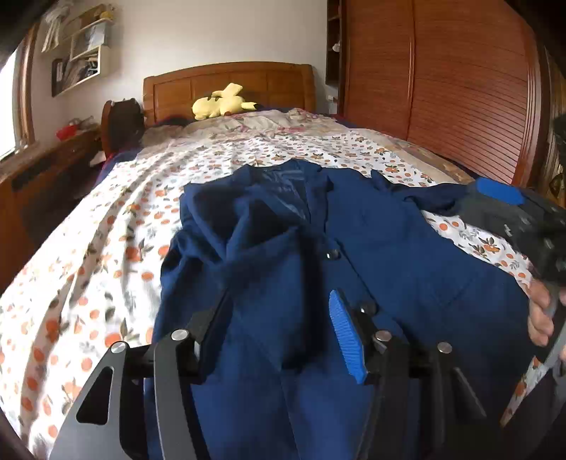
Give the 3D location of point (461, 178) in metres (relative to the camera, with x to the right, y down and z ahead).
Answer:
(0.633, -0.211, 0.551)

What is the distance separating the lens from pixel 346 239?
33.7cm

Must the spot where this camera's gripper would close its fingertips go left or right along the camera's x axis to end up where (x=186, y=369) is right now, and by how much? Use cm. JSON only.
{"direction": "left", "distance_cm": 3.2}

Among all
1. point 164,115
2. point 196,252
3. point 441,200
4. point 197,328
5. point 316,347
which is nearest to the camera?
point 197,328

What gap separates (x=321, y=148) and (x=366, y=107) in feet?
2.793

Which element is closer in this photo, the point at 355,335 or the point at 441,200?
the point at 355,335

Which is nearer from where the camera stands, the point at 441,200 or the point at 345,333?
the point at 345,333

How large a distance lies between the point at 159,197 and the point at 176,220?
0.465 feet

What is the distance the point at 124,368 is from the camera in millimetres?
50

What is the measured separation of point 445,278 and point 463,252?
0.101m

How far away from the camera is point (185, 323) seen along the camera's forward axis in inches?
8.13

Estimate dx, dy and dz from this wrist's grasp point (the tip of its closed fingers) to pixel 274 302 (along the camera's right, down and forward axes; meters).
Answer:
(-0.008, 0.036, 0.103)

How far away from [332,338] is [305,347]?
0.029m

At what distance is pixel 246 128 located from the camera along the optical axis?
1.225 metres

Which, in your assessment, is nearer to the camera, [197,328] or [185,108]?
[197,328]

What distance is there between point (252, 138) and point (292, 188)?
61.4 centimetres

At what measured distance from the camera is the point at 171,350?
0.062 metres

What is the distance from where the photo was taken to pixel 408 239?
32.7cm

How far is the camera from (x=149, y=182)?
0.522m

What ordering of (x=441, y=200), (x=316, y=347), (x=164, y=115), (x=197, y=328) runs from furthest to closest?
(x=164, y=115) → (x=441, y=200) → (x=316, y=347) → (x=197, y=328)

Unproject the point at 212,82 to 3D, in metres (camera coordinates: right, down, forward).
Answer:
(-0.574, -1.274, 1.389)

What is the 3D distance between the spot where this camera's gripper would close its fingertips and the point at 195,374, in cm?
7.9

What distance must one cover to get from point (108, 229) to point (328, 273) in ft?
1.472

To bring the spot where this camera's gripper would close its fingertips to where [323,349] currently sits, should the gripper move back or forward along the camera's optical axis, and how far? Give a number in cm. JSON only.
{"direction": "forward", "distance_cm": 6.1}

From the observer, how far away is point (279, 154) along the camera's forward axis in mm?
734

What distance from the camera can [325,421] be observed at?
0.424ft

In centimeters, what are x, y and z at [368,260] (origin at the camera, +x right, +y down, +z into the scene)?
(12.2, 3.1, 29.0)
